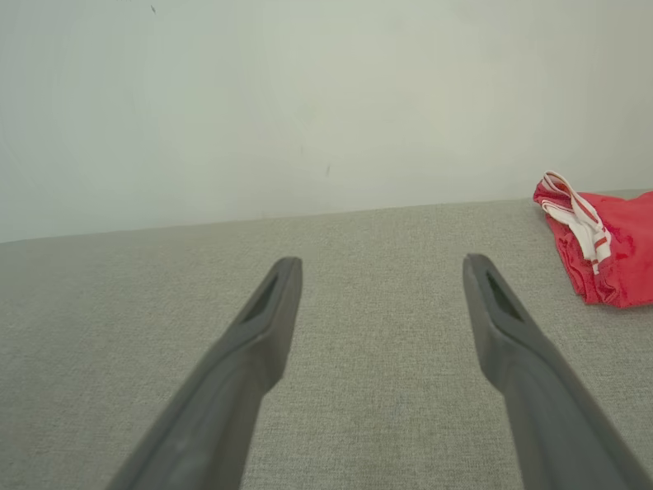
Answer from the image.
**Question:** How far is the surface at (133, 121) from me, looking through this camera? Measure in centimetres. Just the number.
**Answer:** 64.9

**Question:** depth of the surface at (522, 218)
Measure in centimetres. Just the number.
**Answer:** 37.9

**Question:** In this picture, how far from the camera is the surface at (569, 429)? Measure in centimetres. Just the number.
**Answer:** 6.0

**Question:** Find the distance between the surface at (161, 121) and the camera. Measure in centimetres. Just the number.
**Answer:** 64.0

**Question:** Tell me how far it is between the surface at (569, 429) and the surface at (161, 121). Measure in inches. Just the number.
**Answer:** 26.7

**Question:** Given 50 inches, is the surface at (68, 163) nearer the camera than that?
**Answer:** yes

